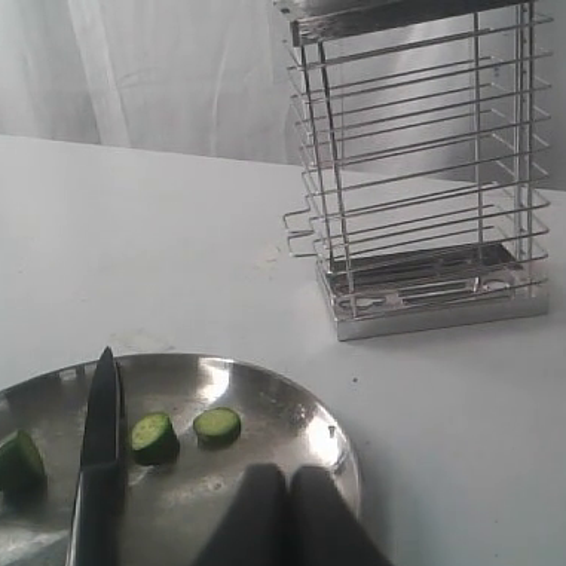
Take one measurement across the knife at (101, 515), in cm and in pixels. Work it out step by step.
True size ≈ 2.3 cm
Endpoints: (72, 513), (121, 518)
Apparent size = √((121 − 72)² + (518 − 513)²) = 49 px
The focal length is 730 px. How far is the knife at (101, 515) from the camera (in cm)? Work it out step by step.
Distance = focal length × true size ÷ apparent size = 730 × 2.3 ÷ 49 = 34.3 cm
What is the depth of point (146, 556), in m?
0.359
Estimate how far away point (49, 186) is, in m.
0.866
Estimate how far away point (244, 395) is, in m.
0.450
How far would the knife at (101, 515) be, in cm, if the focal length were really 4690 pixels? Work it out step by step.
Distance = focal length × true size ÷ apparent size = 4690 × 2.3 ÷ 49 = 220.1 cm
